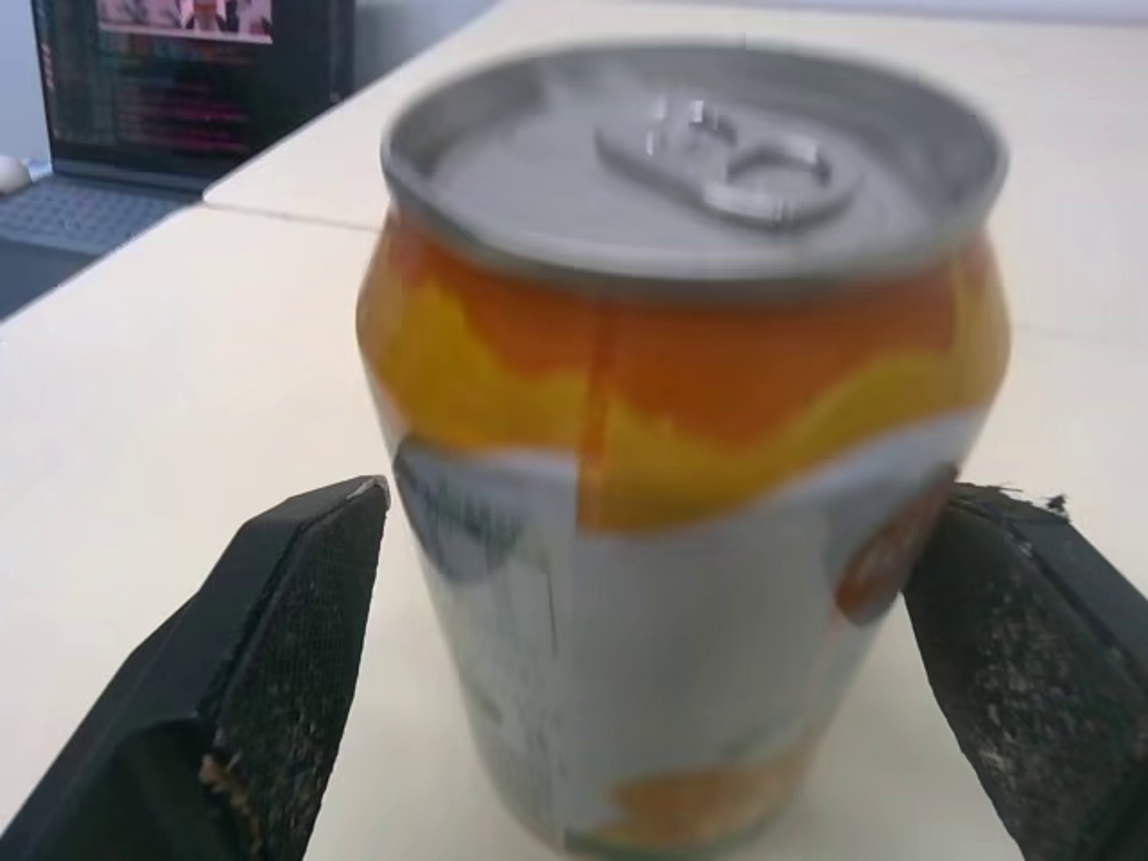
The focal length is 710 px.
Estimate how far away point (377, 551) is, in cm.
9.4
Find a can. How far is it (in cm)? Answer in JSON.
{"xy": [675, 488], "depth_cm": 5.8}
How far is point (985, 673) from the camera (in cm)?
7.5
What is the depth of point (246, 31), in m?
0.749
